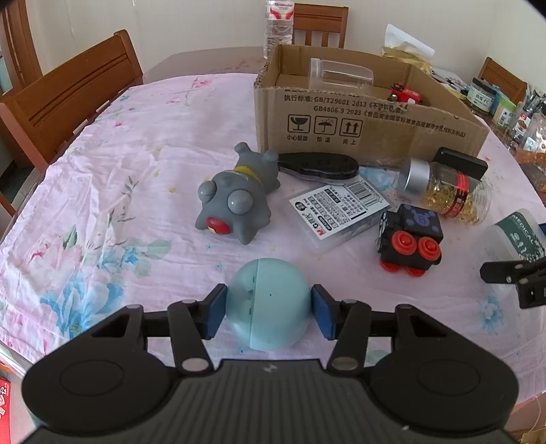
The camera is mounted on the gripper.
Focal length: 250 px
How far does the camera sit from the light blue egg-shaped case at x=268, y=302? Tell me briefly.
Around 5.0 in.
Is the black brush at x=321, y=167 in excess of 10 in from the lens?
no
I'd like the distance from the camera to the labelled plastic case at x=339, y=208. Tell me briefly.
The camera is 7.8 in from the labelled plastic case at x=339, y=208.
the depth at the grey toy animal at x=238, y=198? Tell me briefly.
It's about 6.6 in away.
i need the depth for the spot at pixel x=344, y=137
Tell me briefly.
Estimated at 8.7 in.
Is the open cardboard box at x=358, y=126 more distant from the camera than 10 in?
no
Estimate how far the light blue egg-shaped case at x=268, y=302 lies from the labelled plastic case at x=339, y=208 in the physical scene. Tell me briefly.
About 4.2 in.
Which is nearest the camera out of the spot at pixel x=194, y=123 and the spot at pixel x=287, y=65? Tell me briefly.
The spot at pixel x=194, y=123, I think.
